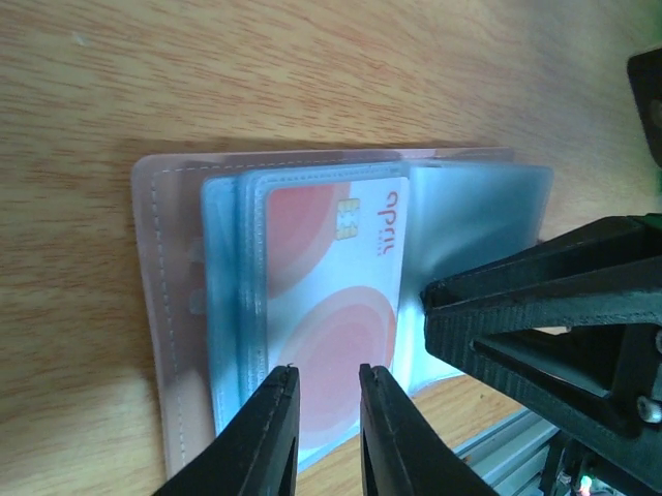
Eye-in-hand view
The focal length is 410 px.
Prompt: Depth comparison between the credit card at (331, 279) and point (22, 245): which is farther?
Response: credit card at (331, 279)

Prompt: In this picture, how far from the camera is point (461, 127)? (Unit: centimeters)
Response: 15.6

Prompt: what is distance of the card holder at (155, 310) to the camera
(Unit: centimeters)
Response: 9.7

